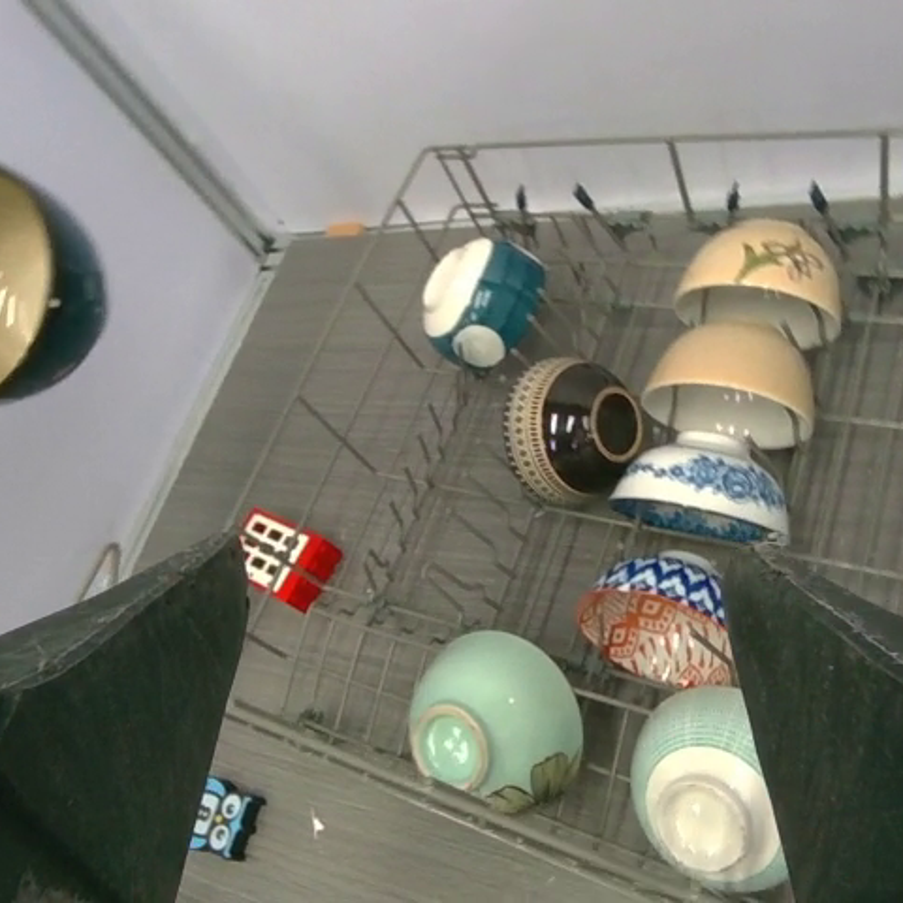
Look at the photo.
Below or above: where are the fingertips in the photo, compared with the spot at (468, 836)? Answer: The fingertips appear above the spot at (468, 836) in the photo.
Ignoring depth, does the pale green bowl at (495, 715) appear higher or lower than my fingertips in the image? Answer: In the image, the pale green bowl at (495, 715) appears lower than the fingertips.
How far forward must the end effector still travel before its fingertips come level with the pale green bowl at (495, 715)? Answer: Looks like 111 millimetres.
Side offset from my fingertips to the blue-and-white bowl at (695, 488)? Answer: It's 120 millimetres to the right.
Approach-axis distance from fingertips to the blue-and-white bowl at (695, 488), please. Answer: The blue-and-white bowl at (695, 488) is 217 millimetres ahead.
